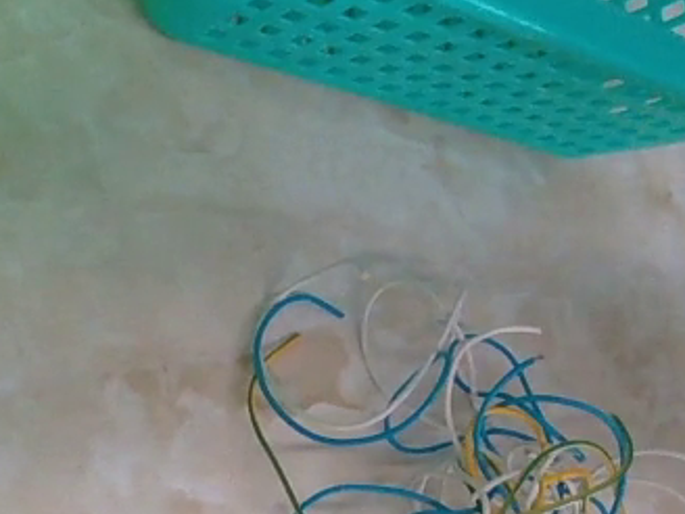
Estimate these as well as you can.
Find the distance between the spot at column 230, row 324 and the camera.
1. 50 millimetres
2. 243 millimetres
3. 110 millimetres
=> 2
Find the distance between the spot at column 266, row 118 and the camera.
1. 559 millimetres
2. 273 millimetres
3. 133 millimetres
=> 2
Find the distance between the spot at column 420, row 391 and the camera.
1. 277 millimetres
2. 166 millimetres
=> 1
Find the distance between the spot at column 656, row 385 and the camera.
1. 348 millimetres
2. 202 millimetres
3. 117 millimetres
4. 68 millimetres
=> 1
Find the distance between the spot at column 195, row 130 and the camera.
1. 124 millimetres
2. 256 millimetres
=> 2
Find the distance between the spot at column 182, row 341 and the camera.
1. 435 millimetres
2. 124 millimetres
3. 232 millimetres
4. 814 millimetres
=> 3
